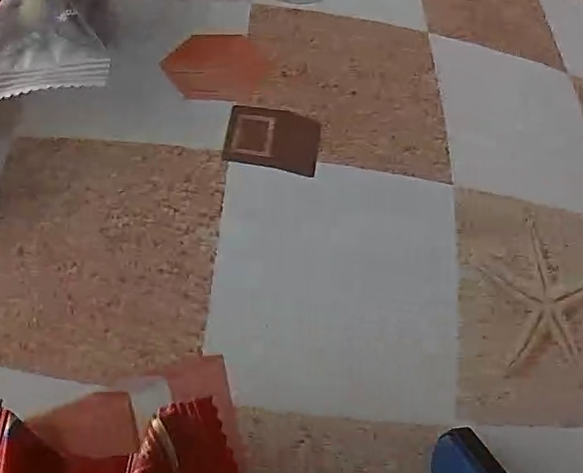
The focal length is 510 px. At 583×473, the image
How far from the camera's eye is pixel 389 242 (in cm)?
13.3

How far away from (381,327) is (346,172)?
44 mm

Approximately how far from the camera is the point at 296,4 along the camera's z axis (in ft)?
0.551

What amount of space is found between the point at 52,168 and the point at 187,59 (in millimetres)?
54

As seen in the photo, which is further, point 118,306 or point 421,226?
point 421,226

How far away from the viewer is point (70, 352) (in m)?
0.110

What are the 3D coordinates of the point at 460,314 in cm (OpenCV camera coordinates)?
(4.5, 2.0, 12.8)

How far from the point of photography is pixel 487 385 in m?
0.121

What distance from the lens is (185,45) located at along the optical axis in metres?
0.153

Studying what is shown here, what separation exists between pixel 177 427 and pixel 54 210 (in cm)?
7.0

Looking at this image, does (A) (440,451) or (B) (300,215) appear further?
(B) (300,215)

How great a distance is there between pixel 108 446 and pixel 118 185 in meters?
0.067

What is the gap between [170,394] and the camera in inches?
4.32

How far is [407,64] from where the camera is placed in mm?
162

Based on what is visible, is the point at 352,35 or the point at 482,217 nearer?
the point at 482,217

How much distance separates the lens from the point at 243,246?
12.7cm

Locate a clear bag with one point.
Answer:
[45,34]

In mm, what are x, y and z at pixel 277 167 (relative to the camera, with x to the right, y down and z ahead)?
(-3, -19, 138)
